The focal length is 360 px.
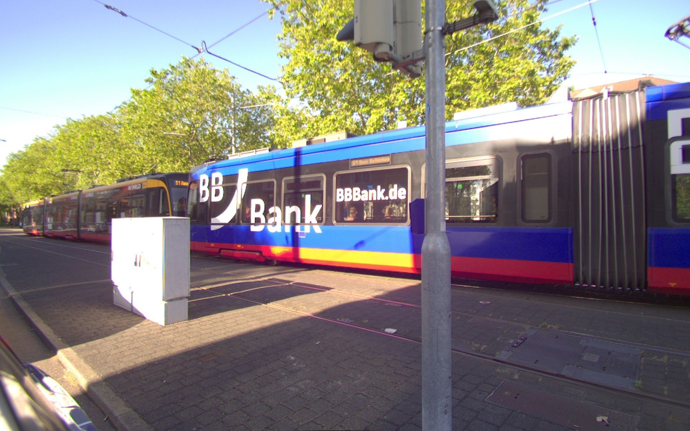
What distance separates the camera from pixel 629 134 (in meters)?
5.48

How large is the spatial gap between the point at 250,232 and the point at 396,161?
509 cm

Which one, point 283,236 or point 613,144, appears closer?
point 613,144

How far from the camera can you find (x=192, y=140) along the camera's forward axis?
2927 centimetres

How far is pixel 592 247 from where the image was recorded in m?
5.58

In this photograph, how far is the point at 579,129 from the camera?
5.75 meters

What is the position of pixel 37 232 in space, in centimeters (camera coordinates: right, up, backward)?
(-2670, -158, -3174)

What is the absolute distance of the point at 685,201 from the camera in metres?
4.99

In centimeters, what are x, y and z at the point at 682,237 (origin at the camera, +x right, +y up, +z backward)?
(486, -32, -508)

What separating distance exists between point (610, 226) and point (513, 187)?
311cm

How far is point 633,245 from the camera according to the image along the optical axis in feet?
17.8

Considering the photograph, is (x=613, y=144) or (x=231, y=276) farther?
(x=231, y=276)

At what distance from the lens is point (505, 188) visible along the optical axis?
8693mm

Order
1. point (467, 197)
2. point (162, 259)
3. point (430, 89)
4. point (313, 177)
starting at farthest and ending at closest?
1. point (313, 177)
2. point (467, 197)
3. point (162, 259)
4. point (430, 89)

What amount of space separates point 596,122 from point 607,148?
1.48 feet

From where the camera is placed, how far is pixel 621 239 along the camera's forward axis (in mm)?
5504

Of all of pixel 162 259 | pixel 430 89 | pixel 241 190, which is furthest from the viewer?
pixel 241 190

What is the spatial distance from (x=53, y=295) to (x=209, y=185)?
5.94m

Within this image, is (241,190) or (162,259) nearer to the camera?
(162,259)

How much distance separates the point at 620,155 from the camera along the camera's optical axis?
5.47 m

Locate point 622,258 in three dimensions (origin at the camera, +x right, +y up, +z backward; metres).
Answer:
(4.35, -0.66, -5.52)

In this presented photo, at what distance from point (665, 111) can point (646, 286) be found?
2533 millimetres

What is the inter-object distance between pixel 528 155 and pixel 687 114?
206 centimetres
